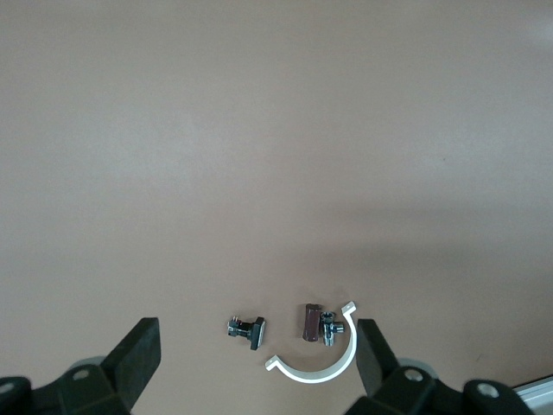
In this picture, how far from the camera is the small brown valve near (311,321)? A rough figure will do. ~60 centimeters
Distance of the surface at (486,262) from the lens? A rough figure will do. ~61 centimeters
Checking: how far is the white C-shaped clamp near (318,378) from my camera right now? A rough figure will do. ~61 centimeters
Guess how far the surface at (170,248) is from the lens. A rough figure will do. ~61 centimeters
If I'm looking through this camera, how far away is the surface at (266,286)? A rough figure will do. ~62 centimeters
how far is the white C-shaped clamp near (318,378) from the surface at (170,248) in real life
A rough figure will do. ~36 centimeters
